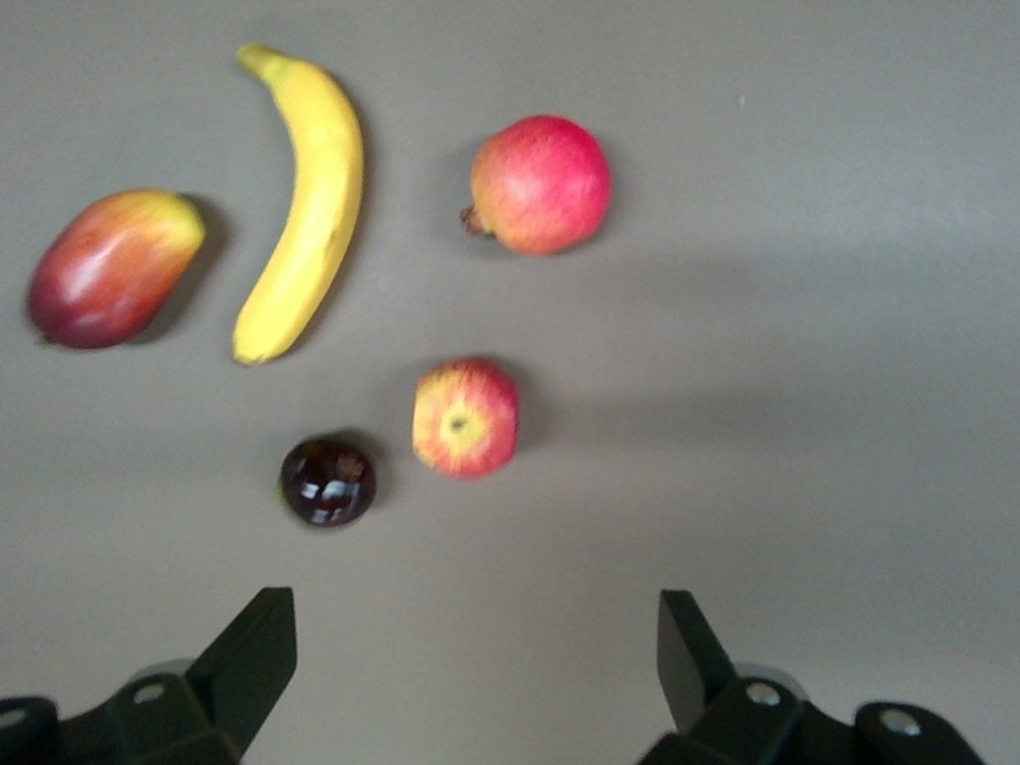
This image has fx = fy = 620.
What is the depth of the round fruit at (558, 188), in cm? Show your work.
True size ≈ 7.9 cm
Opposite edges: (472, 170), (611, 200)
Apparent size = √((611 − 472)² + (200 − 170)²) = 142 px
Distance from the camera = focal length × true size ÷ apparent size = 620 × 7.9 ÷ 142 = 34.5 cm
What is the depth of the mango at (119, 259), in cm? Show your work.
True size ≈ 11.8 cm
Opposite edges: (52, 343), (173, 193)
Apparent size = √((173 − 52)² + (343 − 193)²) = 193 px
Distance from the camera = focal length × true size ÷ apparent size = 620 × 11.8 ÷ 193 = 37.9 cm
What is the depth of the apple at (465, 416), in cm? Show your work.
True size ≈ 7.0 cm
Opposite edges: (465, 359), (465, 478)
Apparent size = 478 − 359 = 119 px
Distance from the camera = focal length × true size ÷ apparent size = 620 × 7.0 ÷ 119 = 36.5 cm
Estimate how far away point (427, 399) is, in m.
0.357
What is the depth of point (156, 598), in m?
0.452
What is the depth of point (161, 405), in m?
0.423
